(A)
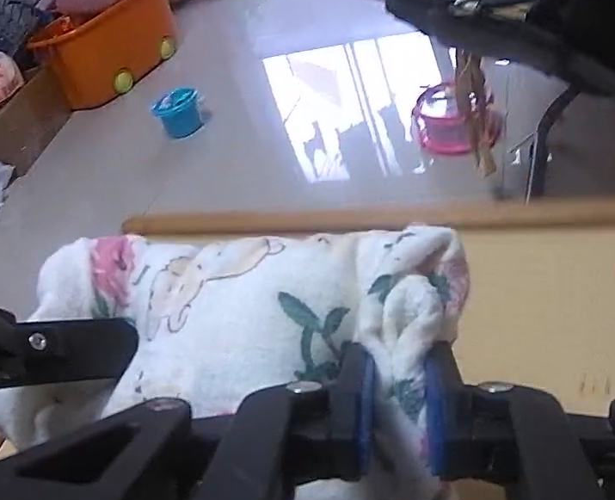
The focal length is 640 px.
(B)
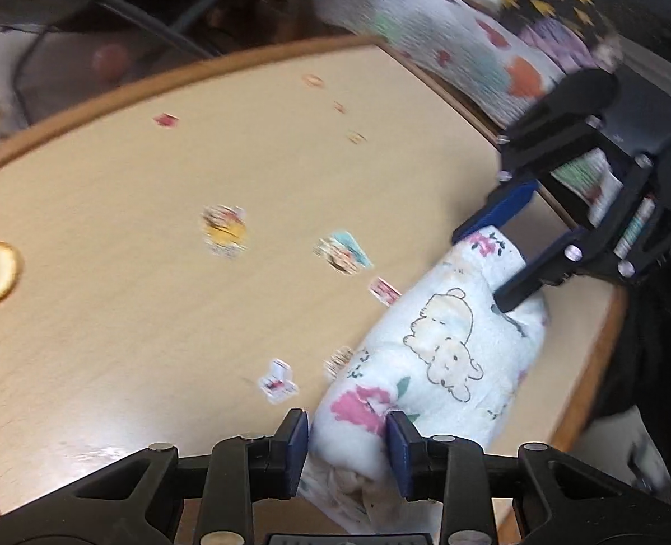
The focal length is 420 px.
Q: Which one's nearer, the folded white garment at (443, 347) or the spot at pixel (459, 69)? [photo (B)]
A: The folded white garment at (443, 347) is the nearer one.
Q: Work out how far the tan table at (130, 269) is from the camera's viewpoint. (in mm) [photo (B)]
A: Its depth is about 169 millimeters.
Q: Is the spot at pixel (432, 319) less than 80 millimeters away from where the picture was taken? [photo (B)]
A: No.
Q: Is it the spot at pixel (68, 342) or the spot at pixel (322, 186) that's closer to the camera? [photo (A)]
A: The spot at pixel (68, 342), I think.
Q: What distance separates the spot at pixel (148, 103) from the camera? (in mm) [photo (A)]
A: 1967 millimeters, roughly.
